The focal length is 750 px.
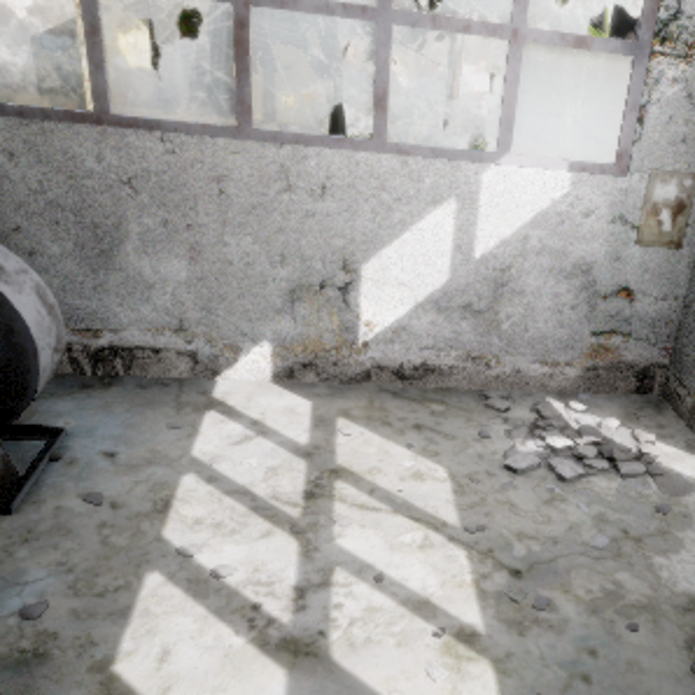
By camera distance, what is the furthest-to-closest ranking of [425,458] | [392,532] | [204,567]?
[425,458]
[392,532]
[204,567]

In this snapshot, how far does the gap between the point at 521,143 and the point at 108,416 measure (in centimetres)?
3143

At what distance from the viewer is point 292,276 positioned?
336 inches

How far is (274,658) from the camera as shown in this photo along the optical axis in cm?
485

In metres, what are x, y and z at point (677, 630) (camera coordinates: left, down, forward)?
(-2.44, 2.10, 4.99)

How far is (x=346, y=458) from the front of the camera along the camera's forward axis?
24.1 ft

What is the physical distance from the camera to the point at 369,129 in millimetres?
30008

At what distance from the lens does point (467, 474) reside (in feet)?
23.2

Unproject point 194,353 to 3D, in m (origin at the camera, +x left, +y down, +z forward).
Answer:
(1.61, 0.13, 8.87)

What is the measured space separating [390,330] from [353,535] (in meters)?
3.16

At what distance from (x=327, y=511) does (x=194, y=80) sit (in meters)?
42.0

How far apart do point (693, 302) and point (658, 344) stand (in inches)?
28.1

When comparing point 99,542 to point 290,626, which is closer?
point 290,626

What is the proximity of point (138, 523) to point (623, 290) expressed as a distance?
19.0 feet

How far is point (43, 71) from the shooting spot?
97.4ft

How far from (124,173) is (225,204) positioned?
96 cm

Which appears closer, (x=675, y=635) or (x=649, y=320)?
(x=675, y=635)

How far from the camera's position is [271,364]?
29.2ft

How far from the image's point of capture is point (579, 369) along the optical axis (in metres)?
8.88

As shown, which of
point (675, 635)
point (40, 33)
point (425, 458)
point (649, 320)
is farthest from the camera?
point (40, 33)

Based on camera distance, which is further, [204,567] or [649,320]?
[649,320]

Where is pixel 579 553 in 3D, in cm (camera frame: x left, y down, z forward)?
(-195, 174, 588)

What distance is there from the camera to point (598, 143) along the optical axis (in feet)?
32.3
